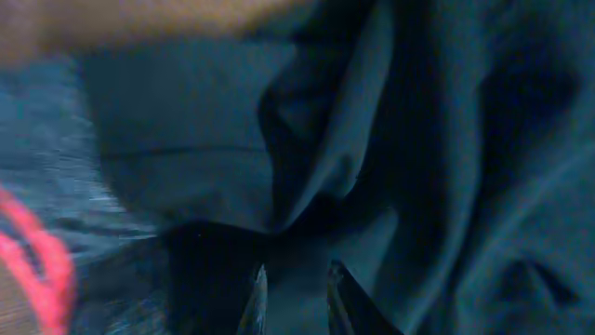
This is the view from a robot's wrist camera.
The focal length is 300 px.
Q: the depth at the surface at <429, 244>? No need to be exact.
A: 163 mm
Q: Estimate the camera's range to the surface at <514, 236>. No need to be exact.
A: 169 mm
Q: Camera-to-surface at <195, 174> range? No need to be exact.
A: 156 mm
